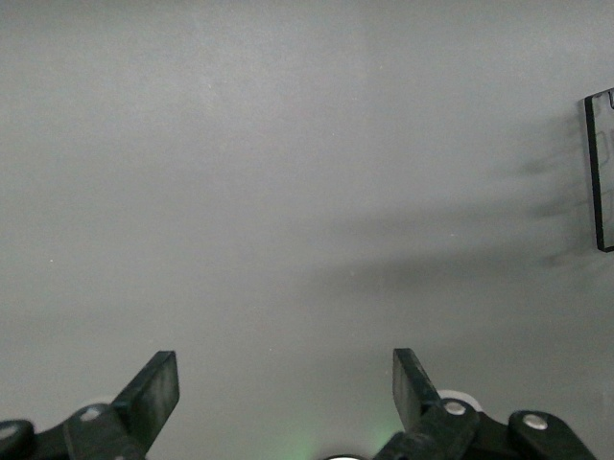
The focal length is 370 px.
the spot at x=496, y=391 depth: 614 mm.
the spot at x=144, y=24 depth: 478 mm.
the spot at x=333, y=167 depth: 524 mm.
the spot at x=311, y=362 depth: 606 mm.
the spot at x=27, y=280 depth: 575 mm.
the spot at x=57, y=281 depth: 575 mm.
